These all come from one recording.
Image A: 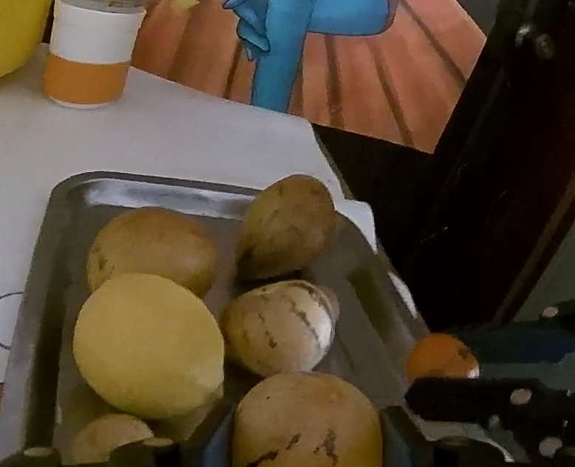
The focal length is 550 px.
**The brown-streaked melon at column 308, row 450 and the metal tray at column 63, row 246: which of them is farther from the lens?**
the metal tray

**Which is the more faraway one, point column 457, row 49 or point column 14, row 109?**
point column 457, row 49

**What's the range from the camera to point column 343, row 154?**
roughly 0.943 m

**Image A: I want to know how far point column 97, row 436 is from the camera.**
roughly 0.168 m

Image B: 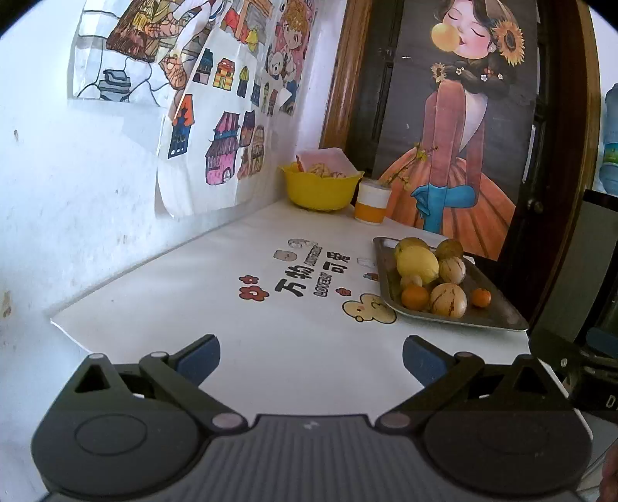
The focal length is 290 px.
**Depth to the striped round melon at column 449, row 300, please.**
roughly 0.286 m

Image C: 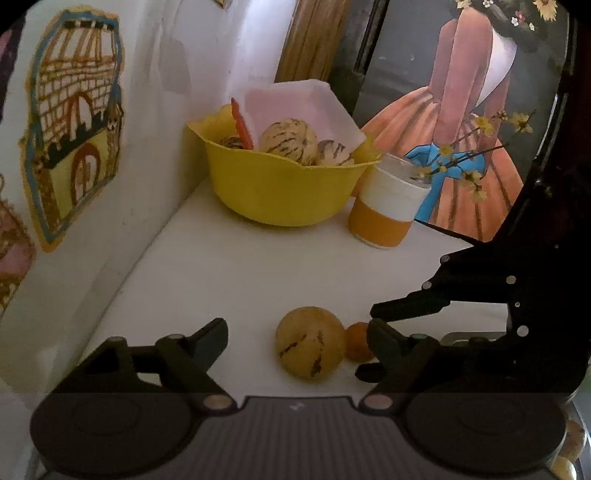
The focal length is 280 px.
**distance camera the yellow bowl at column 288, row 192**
roughly 0.241 m

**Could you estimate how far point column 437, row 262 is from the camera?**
roughly 0.343 m

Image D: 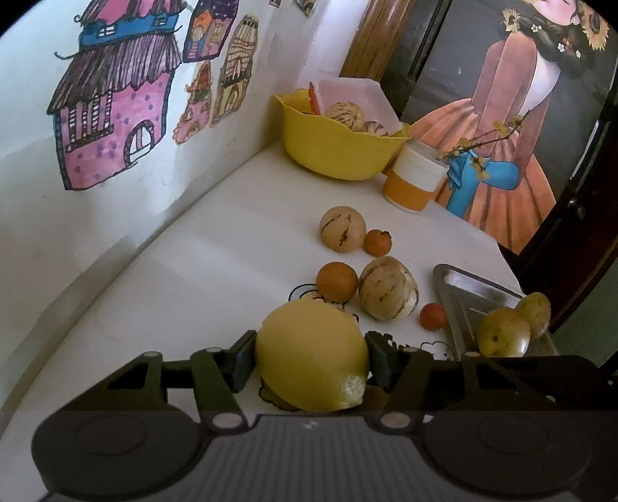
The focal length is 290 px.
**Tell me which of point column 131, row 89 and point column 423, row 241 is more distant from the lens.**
point column 423, row 241

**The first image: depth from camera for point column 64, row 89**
roughly 0.440 m

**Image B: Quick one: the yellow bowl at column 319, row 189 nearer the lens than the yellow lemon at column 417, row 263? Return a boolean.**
false

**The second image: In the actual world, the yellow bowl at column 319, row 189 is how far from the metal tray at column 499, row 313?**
roughly 0.460 m

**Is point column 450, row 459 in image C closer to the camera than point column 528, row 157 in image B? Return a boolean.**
true

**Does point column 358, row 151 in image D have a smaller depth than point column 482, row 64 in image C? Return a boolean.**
true

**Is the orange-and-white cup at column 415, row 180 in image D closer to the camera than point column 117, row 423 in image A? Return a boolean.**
false

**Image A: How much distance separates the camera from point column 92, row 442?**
roughly 0.166 m

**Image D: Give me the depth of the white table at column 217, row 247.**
roughly 0.222 m

